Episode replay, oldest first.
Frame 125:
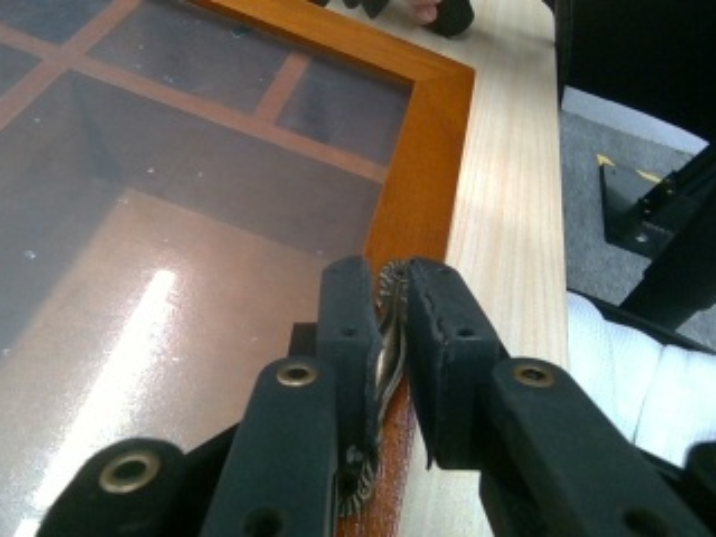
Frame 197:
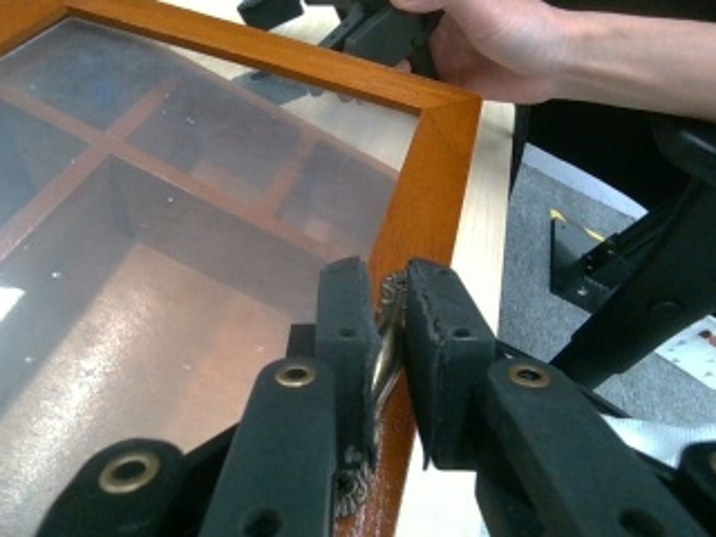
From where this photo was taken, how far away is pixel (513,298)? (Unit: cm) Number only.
143.0
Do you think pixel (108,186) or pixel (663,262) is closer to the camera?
pixel (108,186)
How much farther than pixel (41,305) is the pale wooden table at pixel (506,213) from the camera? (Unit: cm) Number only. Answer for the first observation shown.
9.2
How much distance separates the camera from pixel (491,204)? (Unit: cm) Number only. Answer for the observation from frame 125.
24.7
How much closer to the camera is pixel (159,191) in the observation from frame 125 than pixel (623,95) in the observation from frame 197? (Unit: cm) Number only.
12.3
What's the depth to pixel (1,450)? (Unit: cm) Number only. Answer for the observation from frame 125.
13.1
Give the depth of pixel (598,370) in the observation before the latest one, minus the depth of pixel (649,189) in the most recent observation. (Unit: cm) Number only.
-131.9
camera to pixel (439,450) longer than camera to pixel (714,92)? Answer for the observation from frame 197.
No
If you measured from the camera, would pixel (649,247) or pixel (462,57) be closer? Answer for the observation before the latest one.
pixel (462,57)
